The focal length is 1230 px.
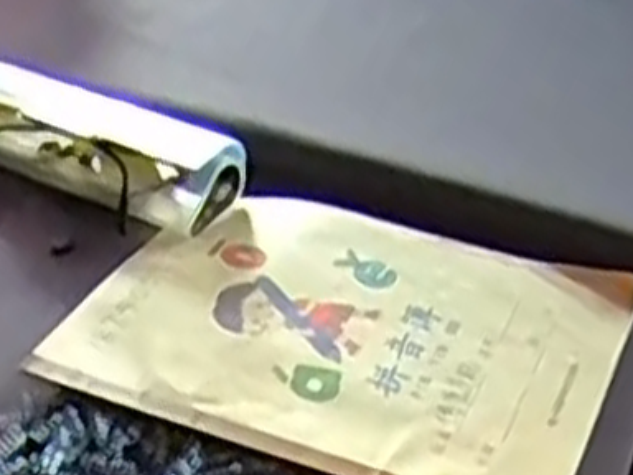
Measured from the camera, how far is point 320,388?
0.464 metres

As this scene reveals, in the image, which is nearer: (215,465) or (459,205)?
(215,465)

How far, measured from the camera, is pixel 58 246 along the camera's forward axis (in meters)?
0.554

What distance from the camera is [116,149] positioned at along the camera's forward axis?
1.857 ft

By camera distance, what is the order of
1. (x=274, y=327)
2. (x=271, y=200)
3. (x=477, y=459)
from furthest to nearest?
(x=271, y=200) → (x=274, y=327) → (x=477, y=459)

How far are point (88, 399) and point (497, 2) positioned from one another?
396mm

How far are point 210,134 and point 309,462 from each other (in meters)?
0.178

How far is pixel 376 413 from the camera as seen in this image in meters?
0.457

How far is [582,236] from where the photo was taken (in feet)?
1.774

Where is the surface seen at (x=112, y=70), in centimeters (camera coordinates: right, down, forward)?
(-10.8, -8.8, 65.9)

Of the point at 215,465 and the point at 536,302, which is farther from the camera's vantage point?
the point at 536,302

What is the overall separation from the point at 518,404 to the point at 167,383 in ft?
0.433

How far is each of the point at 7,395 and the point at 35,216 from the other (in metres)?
0.125

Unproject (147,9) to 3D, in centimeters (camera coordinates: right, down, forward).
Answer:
(-9.5, -12.9, 70.7)

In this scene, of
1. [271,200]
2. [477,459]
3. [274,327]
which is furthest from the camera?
[271,200]

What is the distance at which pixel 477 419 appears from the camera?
0.450 m

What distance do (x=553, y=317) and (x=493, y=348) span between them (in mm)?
31

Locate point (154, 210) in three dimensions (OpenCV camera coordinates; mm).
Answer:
(-73, -12, 560)

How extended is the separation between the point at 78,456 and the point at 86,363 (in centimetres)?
4.2

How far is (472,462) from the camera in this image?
1.425 ft

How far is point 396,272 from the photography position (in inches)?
20.63

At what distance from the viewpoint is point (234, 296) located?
0.507 meters

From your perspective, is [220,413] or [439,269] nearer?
[220,413]
